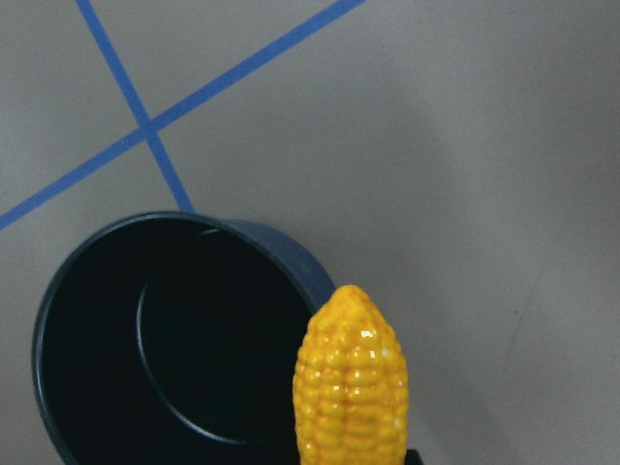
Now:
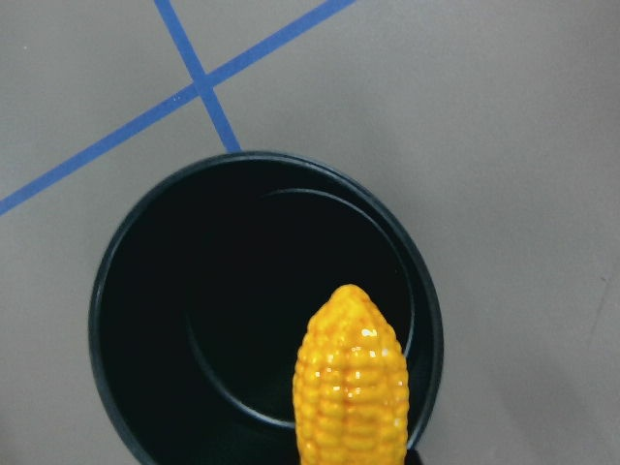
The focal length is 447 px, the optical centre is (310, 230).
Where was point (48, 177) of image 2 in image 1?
[15, 217]
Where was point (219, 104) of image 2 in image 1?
[164, 147]
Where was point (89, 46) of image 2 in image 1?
[45, 94]
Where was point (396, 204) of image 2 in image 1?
[328, 241]
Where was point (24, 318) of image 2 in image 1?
out of view
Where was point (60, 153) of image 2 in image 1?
[24, 194]
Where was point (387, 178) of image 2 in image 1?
[319, 217]
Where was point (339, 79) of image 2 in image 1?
[272, 124]
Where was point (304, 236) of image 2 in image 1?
[243, 273]
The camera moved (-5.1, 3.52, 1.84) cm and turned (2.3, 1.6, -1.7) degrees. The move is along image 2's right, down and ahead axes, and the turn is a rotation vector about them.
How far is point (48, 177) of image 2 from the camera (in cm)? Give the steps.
Match in image 1: (15, 217)
Lens distortion: small
With the camera's turn undone = (15, 217) rotated by (-2.3, -1.6, 1.7) degrees = (-3, 226)
Shift in x = -3 − 48 = -51 px
Pixels from centre = -3 − 310 = -313 px
Depth = (focal length × move right − pixels from centre × move ahead) ÷ shift = (447 × (-5.1) − (-313) × 1.84) ÷ (-51) = (-2279.7 − (-575.92)) ÷ (-51) = -1703.78 ÷ (-51) = 33.4 cm
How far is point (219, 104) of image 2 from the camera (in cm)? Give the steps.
Match in image 1: (164, 147)
Lens distortion: small
With the camera's turn undone = (164, 147) rotated by (-2.3, -1.6, 1.7) degrees = (153, 160)
Shift in x = 153 − 219 = -66 px
Pixels from centre = 153 − 310 = -157 px
Depth = (focal length × move right − pixels from centre × move ahead) ÷ shift = (447 × (-5.1) − (-157) × 1.84) ÷ (-66) = (-2279.7 − (-288.88)) ÷ (-66) = -1990.82 ÷ (-66) = 30.2 cm
